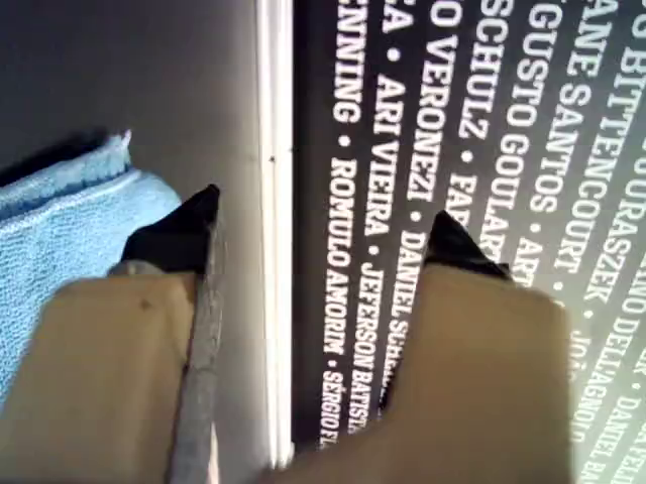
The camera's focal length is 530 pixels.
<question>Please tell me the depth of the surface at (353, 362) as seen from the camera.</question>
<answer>Approximately 30 inches.</answer>
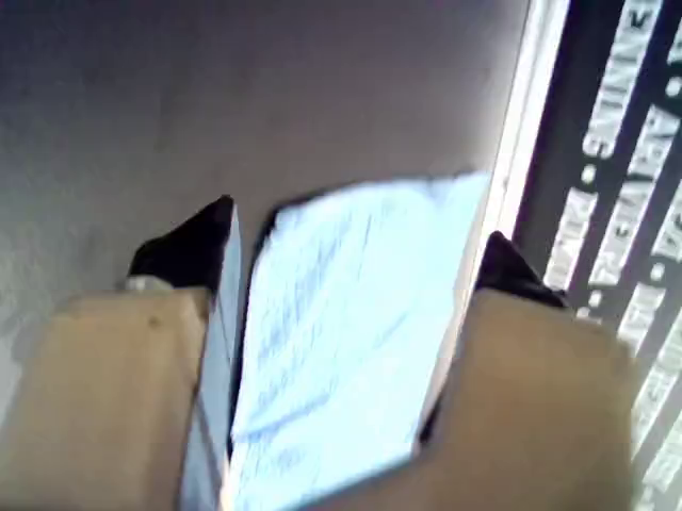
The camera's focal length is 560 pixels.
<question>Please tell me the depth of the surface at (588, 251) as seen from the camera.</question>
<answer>Approximately 22 inches.</answer>
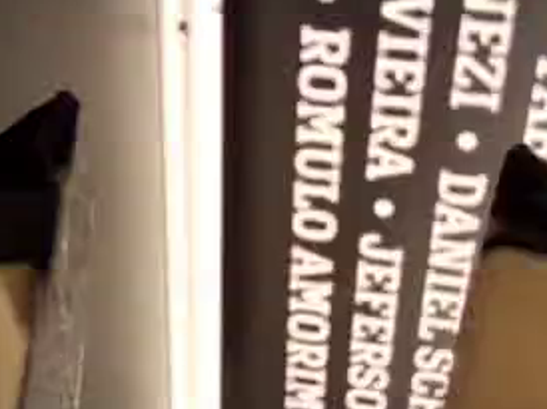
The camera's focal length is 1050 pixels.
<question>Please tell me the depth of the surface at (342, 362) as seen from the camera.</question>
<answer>Approximately 28 inches.</answer>
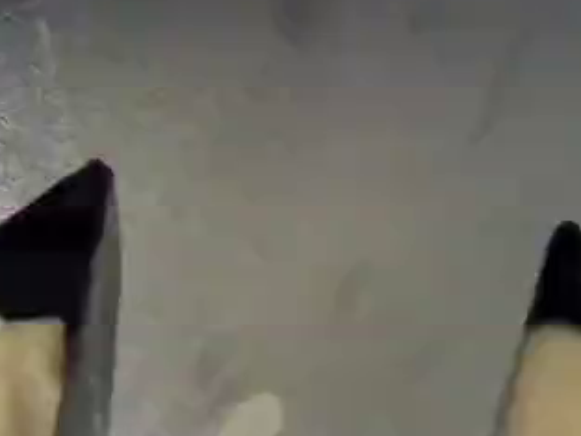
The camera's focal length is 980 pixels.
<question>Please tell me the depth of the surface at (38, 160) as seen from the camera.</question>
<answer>Approximately 4 inches.</answer>
